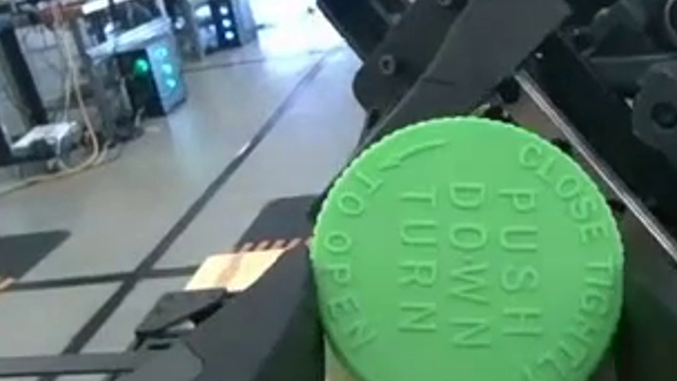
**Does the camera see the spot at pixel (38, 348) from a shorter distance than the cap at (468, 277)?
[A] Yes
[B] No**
B

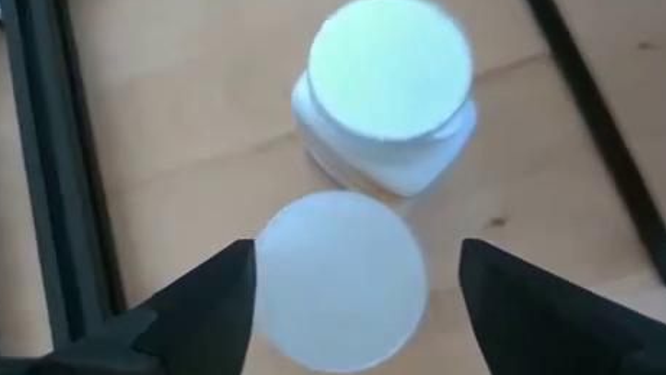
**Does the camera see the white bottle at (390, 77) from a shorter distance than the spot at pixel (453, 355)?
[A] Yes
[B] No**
A

